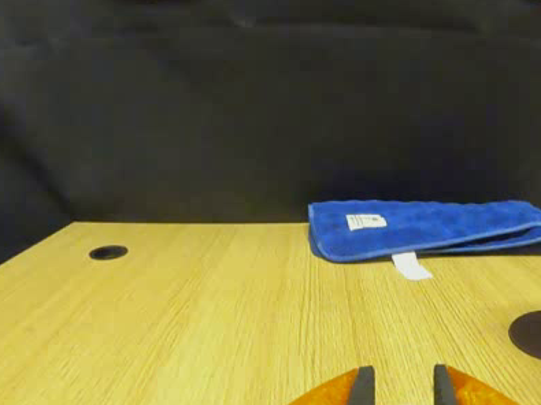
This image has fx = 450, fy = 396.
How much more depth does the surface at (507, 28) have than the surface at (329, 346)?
about 156 millimeters
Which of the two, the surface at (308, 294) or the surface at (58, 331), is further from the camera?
the surface at (308, 294)
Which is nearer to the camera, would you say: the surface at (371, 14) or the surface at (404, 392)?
the surface at (404, 392)
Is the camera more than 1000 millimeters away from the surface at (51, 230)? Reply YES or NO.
NO
